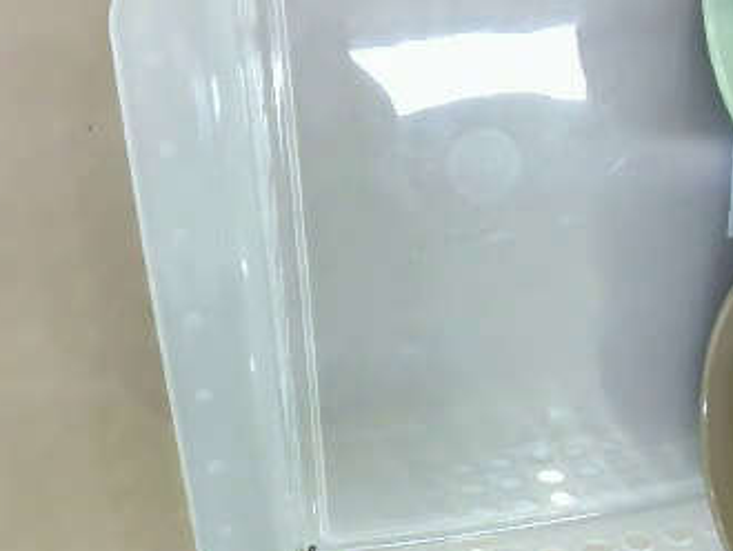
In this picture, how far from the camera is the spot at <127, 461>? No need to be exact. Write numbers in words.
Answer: One hundred eighty-one millimetres.
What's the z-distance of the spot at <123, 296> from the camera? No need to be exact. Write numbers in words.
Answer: One hundred sixty-eight millimetres.
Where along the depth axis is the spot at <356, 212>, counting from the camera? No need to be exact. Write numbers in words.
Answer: One hundred seventy-two millimetres.
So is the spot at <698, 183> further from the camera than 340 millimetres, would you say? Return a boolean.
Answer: False
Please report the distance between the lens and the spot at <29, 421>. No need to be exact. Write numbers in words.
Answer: One hundred seventy-four millimetres.
